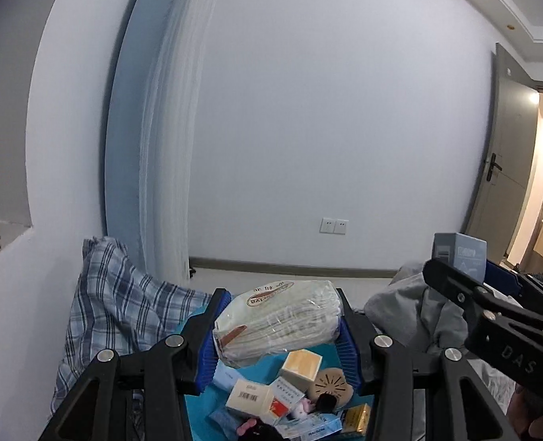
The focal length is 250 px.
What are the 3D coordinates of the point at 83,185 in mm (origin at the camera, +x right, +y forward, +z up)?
(-533, 540, 104)

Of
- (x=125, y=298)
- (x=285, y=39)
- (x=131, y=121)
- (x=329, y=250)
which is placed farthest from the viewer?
(x=329, y=250)

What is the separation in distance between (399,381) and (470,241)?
0.504ft

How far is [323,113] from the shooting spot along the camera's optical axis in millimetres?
1165

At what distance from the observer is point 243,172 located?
1269mm

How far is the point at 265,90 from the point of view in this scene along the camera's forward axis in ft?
3.609

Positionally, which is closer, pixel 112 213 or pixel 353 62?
pixel 112 213

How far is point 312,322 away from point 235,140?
47.52 inches

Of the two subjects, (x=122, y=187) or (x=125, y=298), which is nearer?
(x=125, y=298)

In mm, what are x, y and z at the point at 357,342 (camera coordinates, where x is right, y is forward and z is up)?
(30, 74, -43)

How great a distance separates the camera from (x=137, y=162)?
60.5cm

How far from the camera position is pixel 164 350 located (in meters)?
0.067

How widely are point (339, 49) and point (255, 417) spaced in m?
1.439

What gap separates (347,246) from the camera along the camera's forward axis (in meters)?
1.497

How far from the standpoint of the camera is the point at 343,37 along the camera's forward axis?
3.234ft

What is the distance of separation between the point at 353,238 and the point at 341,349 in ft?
4.839

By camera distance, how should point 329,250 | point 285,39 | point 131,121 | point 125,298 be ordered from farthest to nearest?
point 329,250 > point 285,39 > point 131,121 > point 125,298

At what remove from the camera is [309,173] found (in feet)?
4.246

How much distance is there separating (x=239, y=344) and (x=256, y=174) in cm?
122.9

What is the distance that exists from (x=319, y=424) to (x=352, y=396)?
0.096 metres

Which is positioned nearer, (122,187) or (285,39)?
(122,187)

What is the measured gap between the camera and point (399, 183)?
1.348 metres

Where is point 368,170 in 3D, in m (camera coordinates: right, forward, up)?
(0.555, 1.303, 0.290)
